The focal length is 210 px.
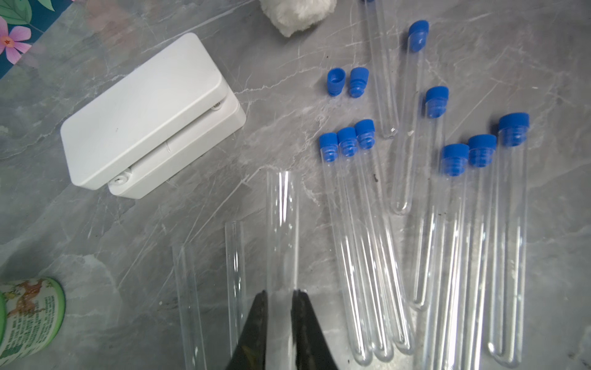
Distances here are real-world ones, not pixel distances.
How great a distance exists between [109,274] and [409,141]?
0.296 meters

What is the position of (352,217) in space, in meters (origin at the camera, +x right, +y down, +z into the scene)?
(0.054, 0.024, 0.169)

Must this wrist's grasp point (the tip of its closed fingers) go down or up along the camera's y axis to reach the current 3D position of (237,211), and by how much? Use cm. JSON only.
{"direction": "up", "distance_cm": 2.9}

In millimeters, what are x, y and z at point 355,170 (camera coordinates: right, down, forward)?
(59, -12, 177)

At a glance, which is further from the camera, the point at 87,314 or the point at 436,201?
the point at 87,314

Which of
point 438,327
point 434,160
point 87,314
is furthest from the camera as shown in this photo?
point 87,314

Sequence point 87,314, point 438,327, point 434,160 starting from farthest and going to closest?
point 87,314 > point 434,160 > point 438,327

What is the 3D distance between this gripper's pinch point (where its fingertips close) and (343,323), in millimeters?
85

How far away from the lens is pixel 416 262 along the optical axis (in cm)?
15.4

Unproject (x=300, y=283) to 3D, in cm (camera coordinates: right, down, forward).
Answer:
(1.1, 7.3, 16.5)

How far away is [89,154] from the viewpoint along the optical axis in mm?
163

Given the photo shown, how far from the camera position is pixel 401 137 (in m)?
0.176

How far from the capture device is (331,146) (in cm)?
17.5

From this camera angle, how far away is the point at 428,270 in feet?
0.496

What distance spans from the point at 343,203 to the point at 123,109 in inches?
7.65

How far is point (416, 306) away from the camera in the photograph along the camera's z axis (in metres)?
0.148

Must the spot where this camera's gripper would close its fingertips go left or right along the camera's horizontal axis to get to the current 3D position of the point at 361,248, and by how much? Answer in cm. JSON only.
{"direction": "right", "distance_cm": 5.9}

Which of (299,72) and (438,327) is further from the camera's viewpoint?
(299,72)

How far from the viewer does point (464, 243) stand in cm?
15.1

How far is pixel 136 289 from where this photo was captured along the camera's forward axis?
18.9 cm

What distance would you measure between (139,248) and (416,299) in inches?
9.46

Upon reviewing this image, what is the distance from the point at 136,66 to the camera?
25.4 centimetres

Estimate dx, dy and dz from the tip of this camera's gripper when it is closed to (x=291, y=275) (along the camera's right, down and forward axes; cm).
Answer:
(0.3, 1.7, 7.2)

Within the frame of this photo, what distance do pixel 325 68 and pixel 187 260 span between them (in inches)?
8.44

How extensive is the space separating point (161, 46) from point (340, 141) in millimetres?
250

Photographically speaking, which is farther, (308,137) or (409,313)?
(308,137)

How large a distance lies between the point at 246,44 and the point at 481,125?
235 millimetres
